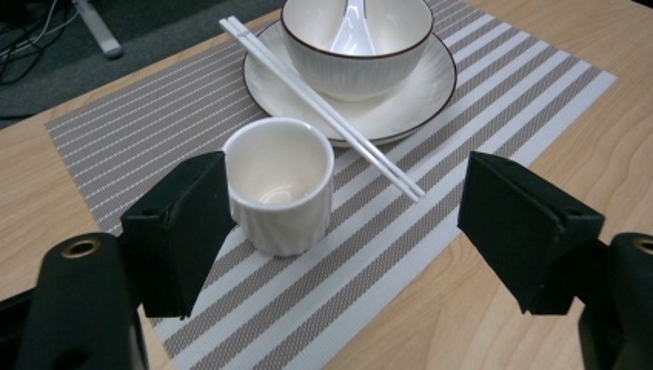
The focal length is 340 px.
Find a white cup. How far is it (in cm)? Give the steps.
Location: (277, 150)
Opposite edges: (274, 117), (290, 255)
Size in pixels = sqrt((290 - 274)^2 + (255 - 117)^2) = 139 px
Actual size ≈ 8.7 cm
Depth = focal length * actual size / size in pixels = 340 * 8.7 / 139 = 21.3 cm
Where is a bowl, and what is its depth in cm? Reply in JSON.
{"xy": [354, 77], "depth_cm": 23.6}
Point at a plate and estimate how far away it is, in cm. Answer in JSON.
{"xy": [388, 116], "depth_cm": 28.8}
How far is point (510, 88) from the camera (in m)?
0.319
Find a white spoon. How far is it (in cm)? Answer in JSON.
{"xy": [351, 42], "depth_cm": 28.5}
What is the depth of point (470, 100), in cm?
30.8
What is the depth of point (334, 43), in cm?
28.8
